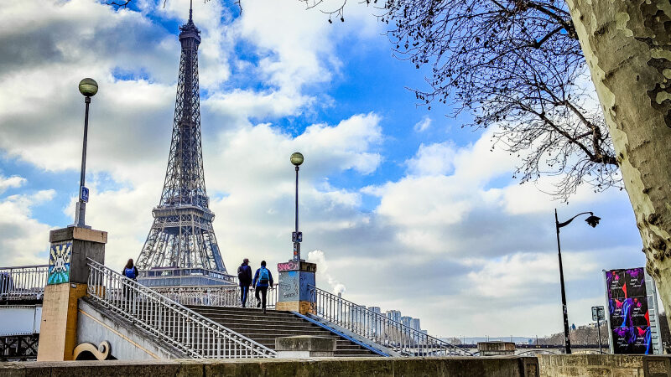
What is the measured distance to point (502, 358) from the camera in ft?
24.2

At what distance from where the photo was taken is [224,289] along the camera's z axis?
21.9 m

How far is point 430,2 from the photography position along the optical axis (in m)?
8.50

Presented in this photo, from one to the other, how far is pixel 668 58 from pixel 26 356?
2662cm

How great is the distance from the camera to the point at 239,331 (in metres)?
14.9

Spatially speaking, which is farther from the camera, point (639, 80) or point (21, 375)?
point (21, 375)

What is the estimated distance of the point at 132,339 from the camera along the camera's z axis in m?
12.3

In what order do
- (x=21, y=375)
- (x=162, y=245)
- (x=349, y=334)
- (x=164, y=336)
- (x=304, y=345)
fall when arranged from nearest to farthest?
(x=21, y=375) < (x=304, y=345) < (x=164, y=336) < (x=349, y=334) < (x=162, y=245)

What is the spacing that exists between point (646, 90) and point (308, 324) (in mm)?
16274

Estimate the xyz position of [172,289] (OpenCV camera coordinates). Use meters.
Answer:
(-6.43, 3.98, 22.66)

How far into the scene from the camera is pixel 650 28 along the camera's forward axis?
91.0 inches

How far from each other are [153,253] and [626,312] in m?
60.4

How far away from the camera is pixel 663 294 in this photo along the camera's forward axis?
8.11 ft

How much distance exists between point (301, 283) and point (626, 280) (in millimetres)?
10494

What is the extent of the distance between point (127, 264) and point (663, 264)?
1590 cm

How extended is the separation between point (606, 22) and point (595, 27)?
0.06 meters

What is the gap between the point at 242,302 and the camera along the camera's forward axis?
19094 millimetres

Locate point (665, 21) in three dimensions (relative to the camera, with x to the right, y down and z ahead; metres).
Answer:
(1.33, -0.67, 2.32)

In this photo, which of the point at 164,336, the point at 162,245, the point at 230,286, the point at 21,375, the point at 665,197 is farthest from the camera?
the point at 162,245

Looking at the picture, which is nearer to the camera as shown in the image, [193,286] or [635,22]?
[635,22]

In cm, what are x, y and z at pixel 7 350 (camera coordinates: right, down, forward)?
(-1316, 652, 2311)

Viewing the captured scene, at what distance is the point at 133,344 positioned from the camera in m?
12.3

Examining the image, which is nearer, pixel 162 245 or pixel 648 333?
pixel 648 333
